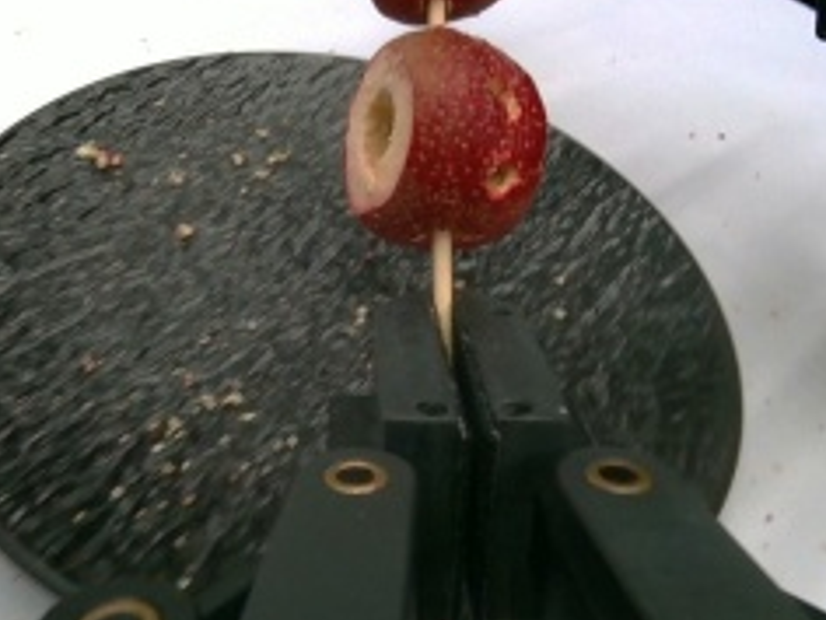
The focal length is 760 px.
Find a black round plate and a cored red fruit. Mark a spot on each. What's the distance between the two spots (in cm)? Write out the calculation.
Black round plate: pixel (138, 295), depth ≈ 19.4 cm
Cored red fruit: pixel (449, 127), depth ≈ 9.2 cm
Offset in the image plane ≈ 7.1 cm
Depth offset = 19.4 - 9.2 = 10.2 cm
Distance = sqrt(offset in the image plane^2 + depth offset^2) = sqrt(7.1^2 + 10.2^2) = 12.4 cm
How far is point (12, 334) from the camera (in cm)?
17.3
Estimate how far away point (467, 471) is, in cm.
8.2
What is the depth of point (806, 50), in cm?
40.0
